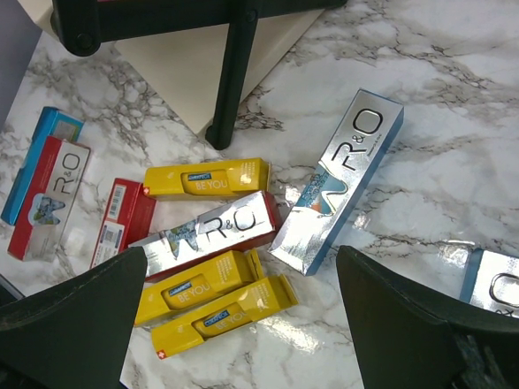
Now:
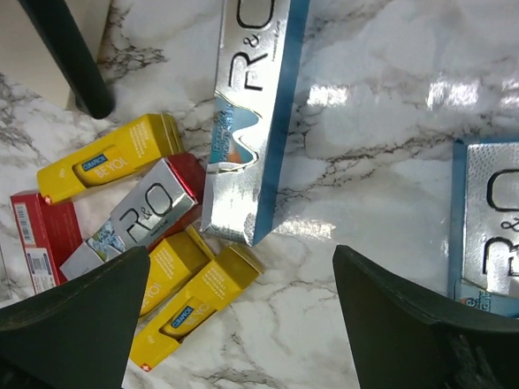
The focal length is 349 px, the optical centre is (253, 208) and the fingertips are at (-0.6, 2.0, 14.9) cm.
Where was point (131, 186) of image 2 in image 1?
[214, 205]
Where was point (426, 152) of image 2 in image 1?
[450, 253]
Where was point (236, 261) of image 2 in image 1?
[280, 287]
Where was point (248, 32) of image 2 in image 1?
[358, 133]
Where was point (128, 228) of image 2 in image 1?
[208, 231]
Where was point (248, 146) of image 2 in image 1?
[330, 203]
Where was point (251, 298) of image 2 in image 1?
[276, 324]
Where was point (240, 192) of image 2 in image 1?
[311, 233]
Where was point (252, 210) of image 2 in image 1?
[314, 250]
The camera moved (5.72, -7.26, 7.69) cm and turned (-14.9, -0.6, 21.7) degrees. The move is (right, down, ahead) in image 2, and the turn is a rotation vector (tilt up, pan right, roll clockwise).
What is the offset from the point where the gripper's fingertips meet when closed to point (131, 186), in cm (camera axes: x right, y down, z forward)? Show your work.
Same point in image 1: (214, 205)
Lens distortion: small
Without the rotation = (214, 205) rotated by (14.9, 0.6, -21.7) degrees = (201, 129)
Disparity in x = 201 - 131 = 70 px
Pixels from centre = 201 - 253 = -52 px
Depth = (focal length * move right - pixels from centre * move ahead) / disparity = (349 * 5.72 - (-52) * 7.69) / 70 = (1996.28 - (-399.88)) / 70 = 2396.16 / 70 = 34.2 cm
Right of the camera = (x - centre x) * depth / focal length = (131 - 253) * 34.2 / 349 = -12.0 cm
Down from the camera = (y - centre y) * depth / focal length = (186 - 208) * 34.2 / 349 = -2.2 cm
Offset = (right, down, depth) - fingertips = (-12.0, -2.2, 34.2) - (-0.6, 2.0, 14.9) = (-11.4, -4.2, 19.3) cm
If I closed now, would that point be between the fingertips? no
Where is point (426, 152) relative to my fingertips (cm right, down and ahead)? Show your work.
Same point in image 1: (450, 253)
Lens distortion: small
Without the rotation = (450, 253) rotated by (14.9, 0.6, -21.7) degrees = (446, 84)
Disparity in y = 84 - 152 = -68 px
Pixels from centre = 84 - 208 = -124 px
Depth = (focal length * move down - pixels from centre * move ahead) / disparity = (349 * (-7.26) - (-124) * 7.69) / (-68) = (-2533.74 - (-953.56)) / (-68) = -1580.18 / (-68) = 23.2 cm
Right of the camera = (x - centre x) * depth / focal length = (426 - 253) * 23.2 / 349 = 11.5 cm
Down from the camera = (y - centre y) * depth / focal length = (152 - 208) * 23.2 / 349 = -3.7 cm
Offset = (right, down, depth) - fingertips = (11.5, -3.7, 23.2) - (-0.6, 2.0, 14.9) = (12.1, -5.7, 8.3) cm
If I closed now, would that point be between the fingertips? no
